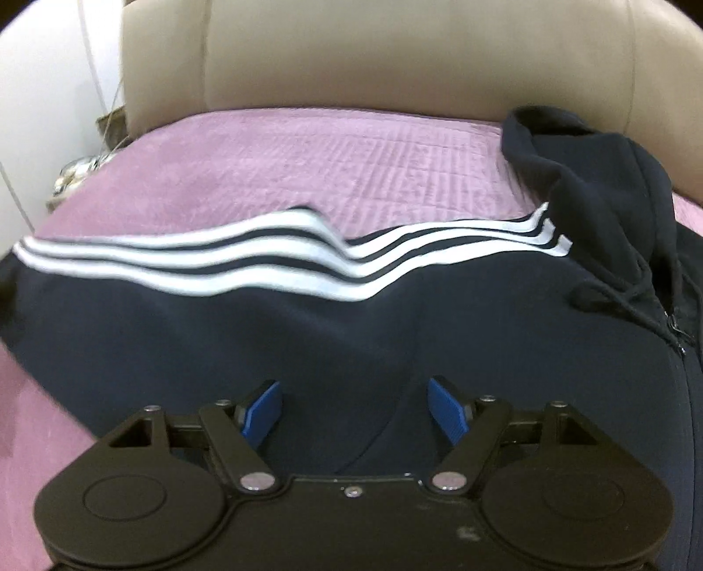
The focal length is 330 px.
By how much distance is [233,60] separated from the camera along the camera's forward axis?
0.426m

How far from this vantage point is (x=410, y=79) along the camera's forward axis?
39.1 cm

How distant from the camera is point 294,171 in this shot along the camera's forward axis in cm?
32.3

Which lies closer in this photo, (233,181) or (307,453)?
(307,453)

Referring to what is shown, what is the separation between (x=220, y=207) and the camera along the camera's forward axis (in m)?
0.286

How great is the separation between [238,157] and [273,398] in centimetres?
35.6

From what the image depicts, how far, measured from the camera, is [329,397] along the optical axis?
0.125 metres

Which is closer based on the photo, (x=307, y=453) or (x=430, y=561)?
(x=430, y=561)

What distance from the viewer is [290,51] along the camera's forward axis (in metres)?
0.399

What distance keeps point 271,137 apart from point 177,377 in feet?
1.232

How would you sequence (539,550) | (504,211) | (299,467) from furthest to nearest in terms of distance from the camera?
(504,211), (299,467), (539,550)

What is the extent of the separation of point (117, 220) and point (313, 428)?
1.124 feet

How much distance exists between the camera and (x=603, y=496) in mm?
40

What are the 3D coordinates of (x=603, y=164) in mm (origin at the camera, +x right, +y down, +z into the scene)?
(247, -140, 235)

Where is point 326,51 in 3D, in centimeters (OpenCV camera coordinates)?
(-4.7, -39.1, 38.9)

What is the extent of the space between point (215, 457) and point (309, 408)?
0.205 feet

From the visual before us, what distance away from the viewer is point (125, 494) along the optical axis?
42 millimetres

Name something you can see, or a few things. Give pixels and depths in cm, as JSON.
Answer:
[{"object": "pink bedspread", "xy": [334, 162], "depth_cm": 33.0}, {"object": "headboard", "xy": [373, 57], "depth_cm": 38.1}]
